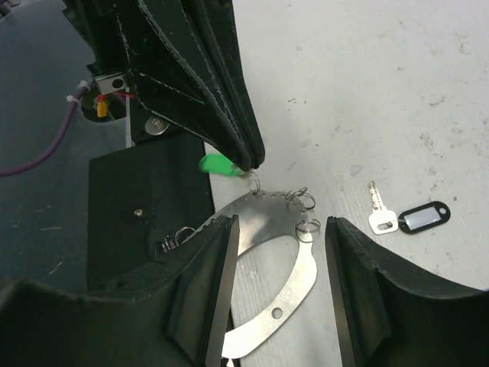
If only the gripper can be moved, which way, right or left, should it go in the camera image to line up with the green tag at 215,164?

left

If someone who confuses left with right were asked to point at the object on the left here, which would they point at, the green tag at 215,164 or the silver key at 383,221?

the silver key

